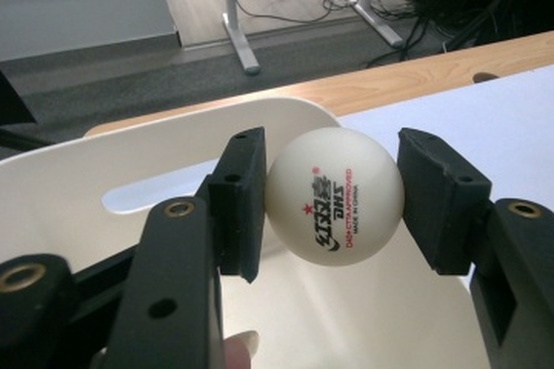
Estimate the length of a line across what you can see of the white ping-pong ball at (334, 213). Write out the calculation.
Actual size ≈ 4.3 cm
Edges: (334, 128), (334, 265)
Size in pixels = 265 - 128 = 137 px
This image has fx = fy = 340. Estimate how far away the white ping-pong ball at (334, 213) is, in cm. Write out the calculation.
Depth = focal length · actual size / size in pixels = 340 · 4.3 / 137 = 10.7 cm
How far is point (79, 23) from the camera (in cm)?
146.5
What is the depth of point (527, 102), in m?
0.45
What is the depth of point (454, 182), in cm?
8.0
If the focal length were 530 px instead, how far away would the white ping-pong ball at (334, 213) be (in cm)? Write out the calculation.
Depth = focal length · actual size / size in pixels = 530 · 4.3 / 137 = 16.6 cm
